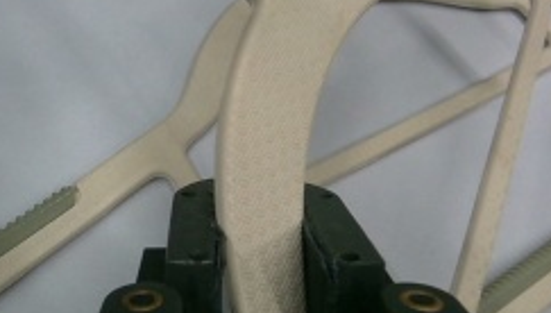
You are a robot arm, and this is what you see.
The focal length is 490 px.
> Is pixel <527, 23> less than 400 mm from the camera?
yes
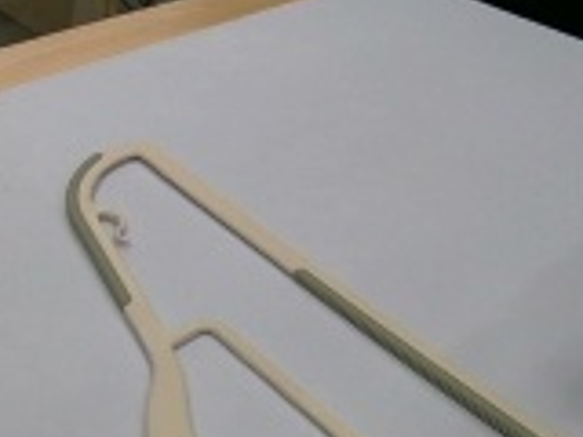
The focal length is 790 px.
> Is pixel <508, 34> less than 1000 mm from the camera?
yes
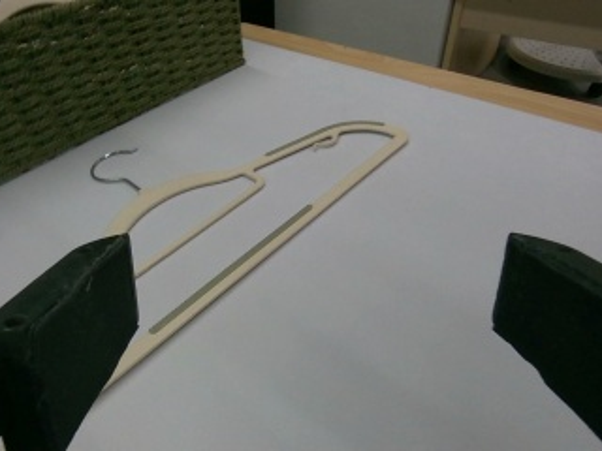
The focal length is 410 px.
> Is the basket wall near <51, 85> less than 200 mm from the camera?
no
